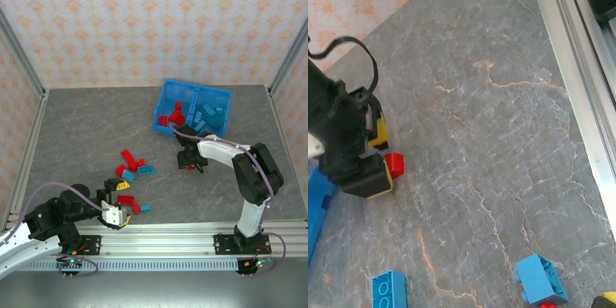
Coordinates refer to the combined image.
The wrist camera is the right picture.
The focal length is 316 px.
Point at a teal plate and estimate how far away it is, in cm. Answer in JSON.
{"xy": [390, 305], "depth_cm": 31.6}
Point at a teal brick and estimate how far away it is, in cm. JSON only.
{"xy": [540, 278], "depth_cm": 22.3}
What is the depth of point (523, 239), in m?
0.28
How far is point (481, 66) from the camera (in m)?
0.41
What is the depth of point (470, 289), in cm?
29.0
